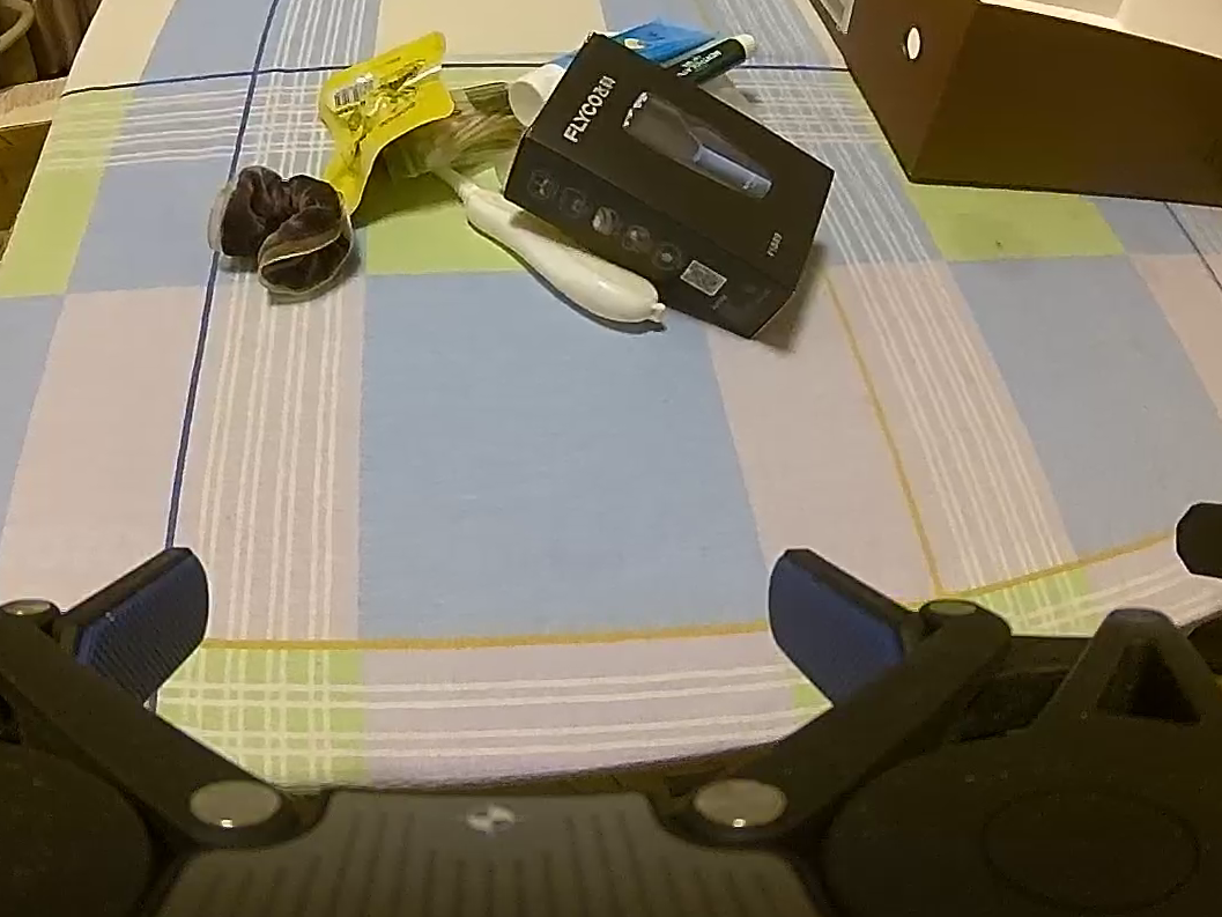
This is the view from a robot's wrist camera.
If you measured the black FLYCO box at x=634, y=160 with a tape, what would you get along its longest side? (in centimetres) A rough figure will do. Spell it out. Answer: twelve centimetres
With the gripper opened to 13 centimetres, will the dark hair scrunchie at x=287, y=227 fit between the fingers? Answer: yes
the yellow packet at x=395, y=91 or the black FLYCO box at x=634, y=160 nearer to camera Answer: the black FLYCO box
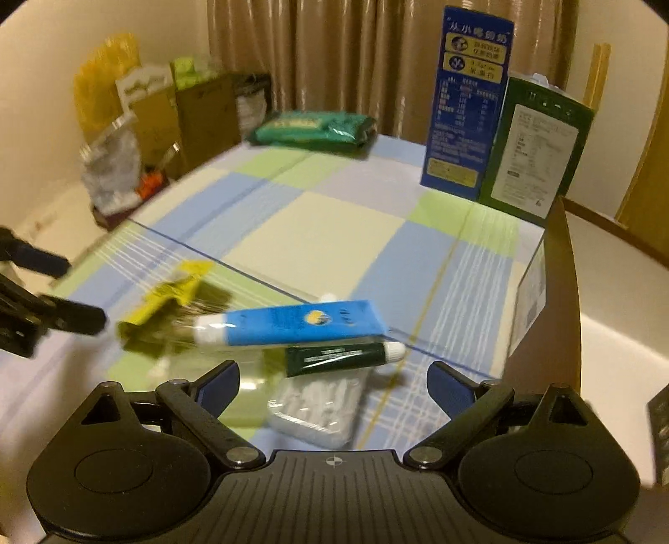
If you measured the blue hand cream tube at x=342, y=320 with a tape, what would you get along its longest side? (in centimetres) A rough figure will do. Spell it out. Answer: fourteen centimetres
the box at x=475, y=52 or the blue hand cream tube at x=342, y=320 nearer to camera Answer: the blue hand cream tube
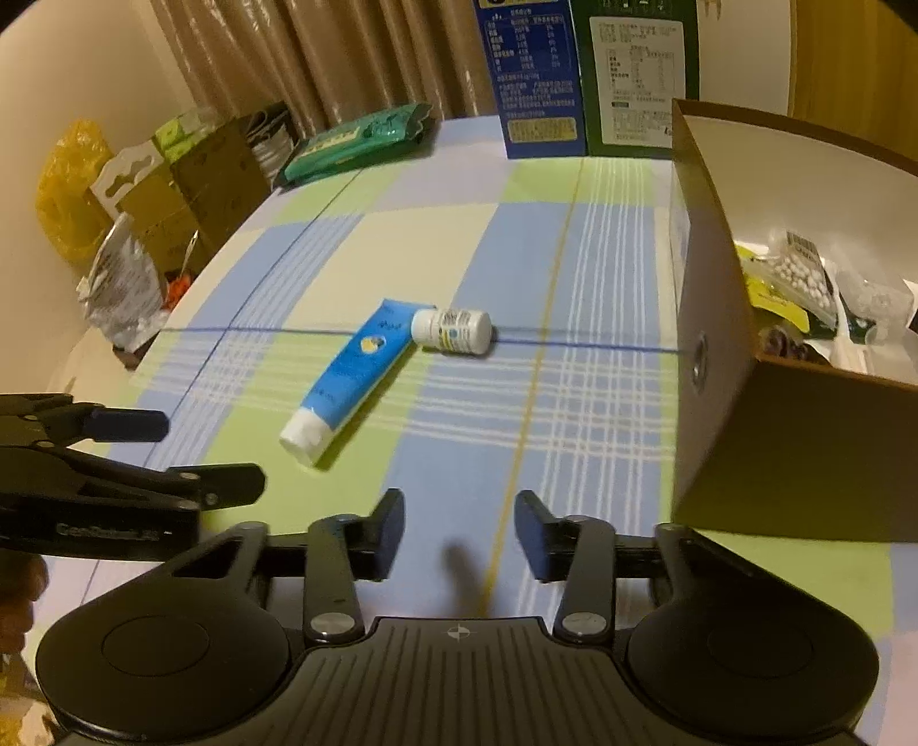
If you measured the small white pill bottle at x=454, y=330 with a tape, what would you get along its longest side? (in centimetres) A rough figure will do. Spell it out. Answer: five centimetres
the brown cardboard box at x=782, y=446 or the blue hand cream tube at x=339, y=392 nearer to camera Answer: the brown cardboard box
